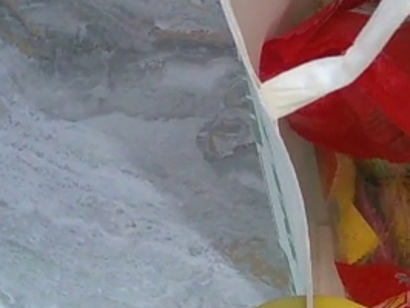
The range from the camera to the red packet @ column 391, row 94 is 190 mm.
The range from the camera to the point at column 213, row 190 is 332 mm.
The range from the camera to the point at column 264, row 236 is 331 mm.
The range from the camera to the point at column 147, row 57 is 329 mm.
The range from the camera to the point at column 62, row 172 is 340 mm.
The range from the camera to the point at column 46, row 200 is 342 mm.
